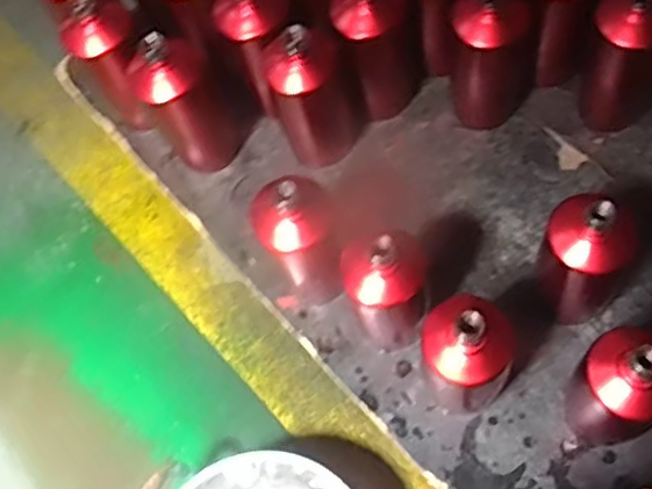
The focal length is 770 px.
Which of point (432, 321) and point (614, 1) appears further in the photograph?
point (614, 1)

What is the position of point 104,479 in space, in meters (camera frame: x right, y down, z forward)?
(-0.374, 0.401, 1.353)

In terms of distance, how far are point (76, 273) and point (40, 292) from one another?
77 millimetres

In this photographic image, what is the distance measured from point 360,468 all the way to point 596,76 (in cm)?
79.4

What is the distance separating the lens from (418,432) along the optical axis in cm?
79.5

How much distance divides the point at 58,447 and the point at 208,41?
0.83 m

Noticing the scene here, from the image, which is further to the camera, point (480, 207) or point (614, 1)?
point (480, 207)

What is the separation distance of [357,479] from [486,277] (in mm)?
624

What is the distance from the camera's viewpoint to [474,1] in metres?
0.76

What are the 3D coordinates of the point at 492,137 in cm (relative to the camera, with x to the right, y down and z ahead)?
(20.6, -13.1, 92.4)

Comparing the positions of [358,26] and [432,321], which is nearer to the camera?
[432,321]

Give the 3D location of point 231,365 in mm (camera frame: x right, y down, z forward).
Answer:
(-167, 220, 1429)

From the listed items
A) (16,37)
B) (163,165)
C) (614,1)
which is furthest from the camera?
(16,37)

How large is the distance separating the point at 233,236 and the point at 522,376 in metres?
0.37

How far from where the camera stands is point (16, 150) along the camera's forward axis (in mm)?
1645

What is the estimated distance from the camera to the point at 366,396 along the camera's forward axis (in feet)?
2.68

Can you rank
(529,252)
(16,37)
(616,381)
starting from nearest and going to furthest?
(616,381) < (529,252) < (16,37)

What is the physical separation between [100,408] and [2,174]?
0.55m

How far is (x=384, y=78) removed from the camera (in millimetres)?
898

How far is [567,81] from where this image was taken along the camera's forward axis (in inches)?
36.33

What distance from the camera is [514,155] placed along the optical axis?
2.980 ft

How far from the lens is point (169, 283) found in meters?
1.50

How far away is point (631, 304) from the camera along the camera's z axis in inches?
32.24
